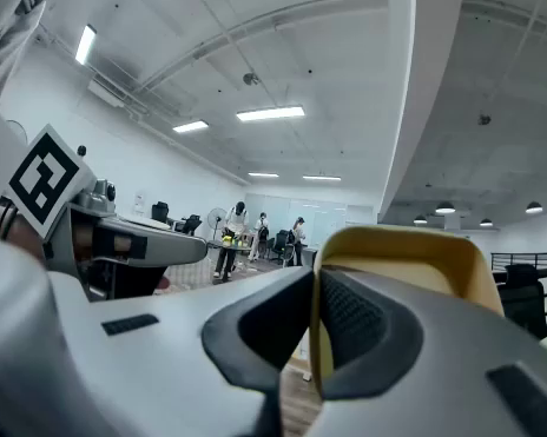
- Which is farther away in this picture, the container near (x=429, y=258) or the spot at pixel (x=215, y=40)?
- The spot at pixel (x=215, y=40)
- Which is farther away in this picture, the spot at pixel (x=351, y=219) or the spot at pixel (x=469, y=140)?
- The spot at pixel (x=351, y=219)
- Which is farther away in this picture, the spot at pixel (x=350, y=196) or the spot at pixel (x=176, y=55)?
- The spot at pixel (x=350, y=196)
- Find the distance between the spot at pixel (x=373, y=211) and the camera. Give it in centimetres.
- 513 cm
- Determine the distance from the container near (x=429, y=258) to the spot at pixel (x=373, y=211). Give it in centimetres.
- 585 cm
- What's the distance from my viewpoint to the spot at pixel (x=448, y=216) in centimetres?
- 423 cm
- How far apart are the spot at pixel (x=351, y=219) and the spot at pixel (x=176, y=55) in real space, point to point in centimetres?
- 602 cm
